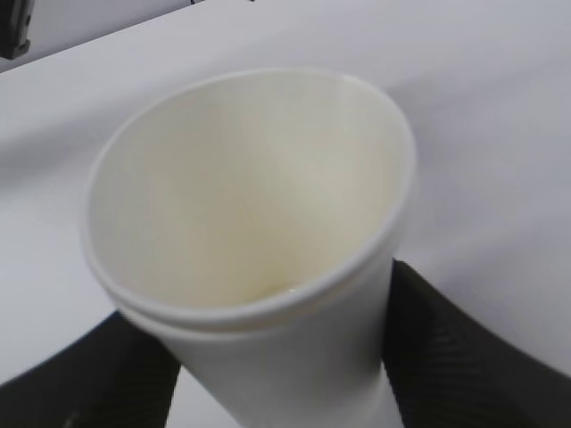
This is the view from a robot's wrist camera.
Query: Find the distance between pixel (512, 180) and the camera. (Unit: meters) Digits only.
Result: 0.254
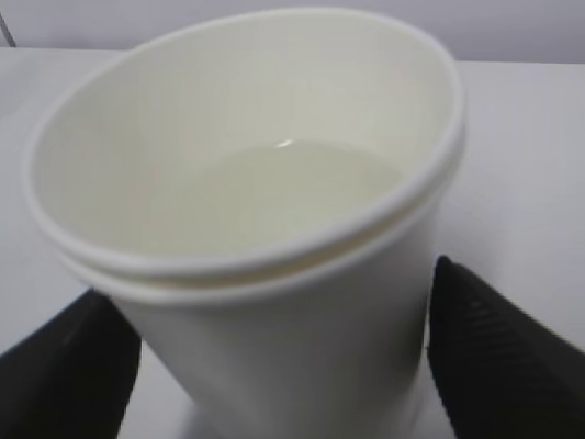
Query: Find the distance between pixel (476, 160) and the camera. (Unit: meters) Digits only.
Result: 0.203
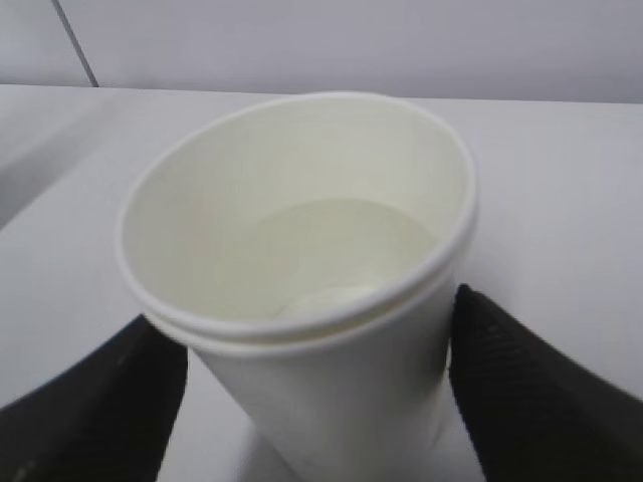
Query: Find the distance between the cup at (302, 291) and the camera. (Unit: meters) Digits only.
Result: 0.162
